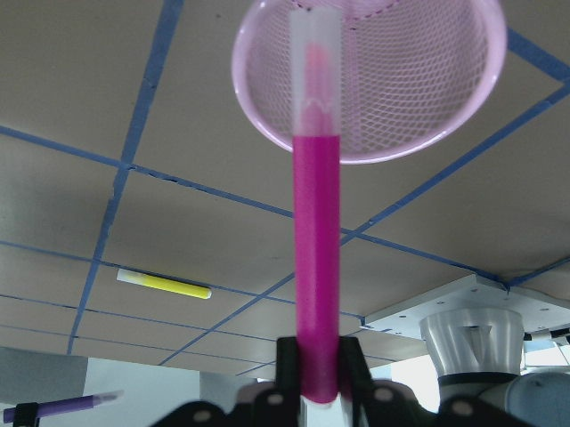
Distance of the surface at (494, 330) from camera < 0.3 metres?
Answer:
No.
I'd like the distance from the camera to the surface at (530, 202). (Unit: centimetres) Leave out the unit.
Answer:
38.1
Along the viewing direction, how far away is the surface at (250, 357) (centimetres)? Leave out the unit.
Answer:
101.6
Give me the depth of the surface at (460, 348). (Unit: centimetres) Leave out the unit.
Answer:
60.7
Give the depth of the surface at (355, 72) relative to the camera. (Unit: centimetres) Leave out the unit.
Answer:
20.2
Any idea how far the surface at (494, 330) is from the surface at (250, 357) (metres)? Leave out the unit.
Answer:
0.598
